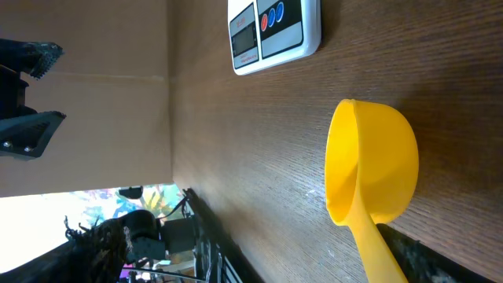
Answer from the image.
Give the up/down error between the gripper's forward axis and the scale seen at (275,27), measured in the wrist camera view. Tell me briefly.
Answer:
I'd say 6.9 cm up.
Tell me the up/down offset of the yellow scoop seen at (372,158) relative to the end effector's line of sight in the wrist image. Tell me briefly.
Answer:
Go 1.9 cm up.
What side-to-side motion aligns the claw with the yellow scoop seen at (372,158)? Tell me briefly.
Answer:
It comes to 5.3 cm right.
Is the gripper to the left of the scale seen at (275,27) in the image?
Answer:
yes
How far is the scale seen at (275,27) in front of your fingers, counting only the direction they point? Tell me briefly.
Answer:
17.0 cm forward.
